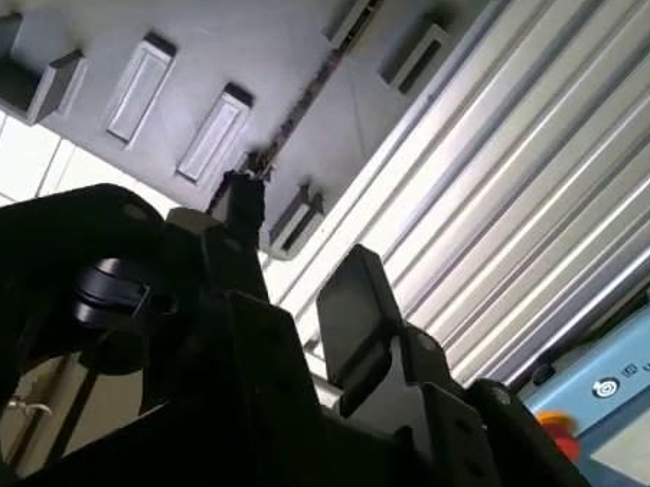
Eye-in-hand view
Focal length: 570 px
Now find how far the surface at (397,443) is from the surface at (313,337). Report lengths in centimeters. Round it.
Answer:
30
Now find how far the surface at (118,124) is from the surface at (23,130). Report lengths in centimeters. Round it.
Answer:
6
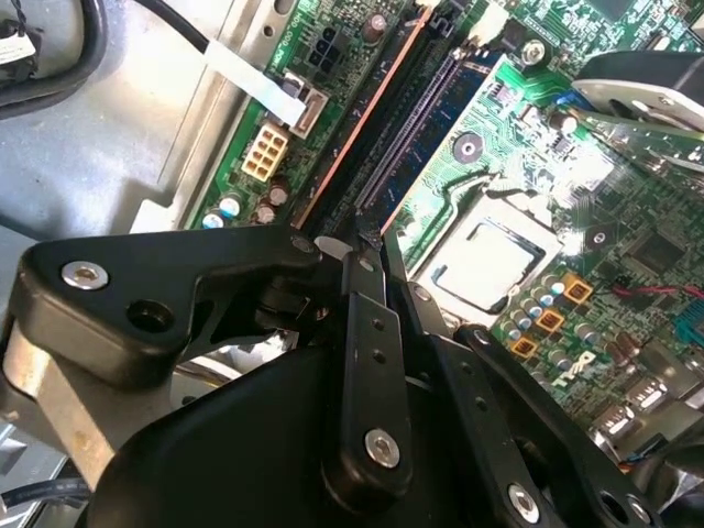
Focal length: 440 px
Now find how far the surface at (63,112) is from the surface at (127,341). Report lengths in centimeters. Round it.
Answer:
16
Now find how far the surface at (124,206) is from the surface at (535,166). Report lengths in centimeters. Round it.
Answer:
18
